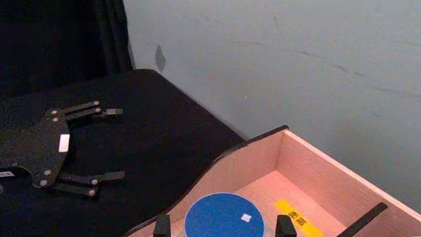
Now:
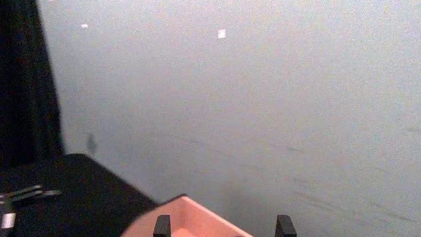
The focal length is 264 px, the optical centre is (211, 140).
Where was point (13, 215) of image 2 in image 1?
[68, 136]
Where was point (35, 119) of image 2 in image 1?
[101, 29]
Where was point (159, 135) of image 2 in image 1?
[245, 43]
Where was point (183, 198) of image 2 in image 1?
[284, 132]
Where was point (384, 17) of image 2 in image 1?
out of view
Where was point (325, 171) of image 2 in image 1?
out of view
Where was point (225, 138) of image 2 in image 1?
[356, 45]
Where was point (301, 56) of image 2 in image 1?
out of view
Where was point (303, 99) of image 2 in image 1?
out of view
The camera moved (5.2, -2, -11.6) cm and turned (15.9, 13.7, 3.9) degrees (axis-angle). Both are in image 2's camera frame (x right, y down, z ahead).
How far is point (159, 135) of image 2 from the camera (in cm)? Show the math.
In image 1: (245, 43)
Lens distortion: small
Corrected for the turn = (245, 43) rotated by (-15.9, -13.7, -3.9) degrees = (177, 121)
Disparity in x = 177 - 159 = 18 px
Pixels from centre = 177 - 211 = -34 px
Depth = (focal length · move right - pixels from centre · move ahead) / disparity = (264 · 5.2 - (-34) · (-11.6)) / 18 = (1372.8 - 394.4) / 18 = 978.4 / 18 = 54.4 cm
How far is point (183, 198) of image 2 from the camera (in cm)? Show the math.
In image 1: (284, 132)
Lens distortion: small
Corrected for the turn = (284, 132) rotated by (-15.9, -13.7, -3.9) degrees = (222, 203)
Disparity in x = 222 - 183 = 39 px
Pixels from centre = 222 - 211 = 11 px
Depth = (focal length · move right - pixels from centre · move ahead) / disparity = (264 · 5.2 - 11 · (-11.6)) / 39 = (1372.8 - (-127.6)) / 39 = 1500.4 / 39 = 38.5 cm
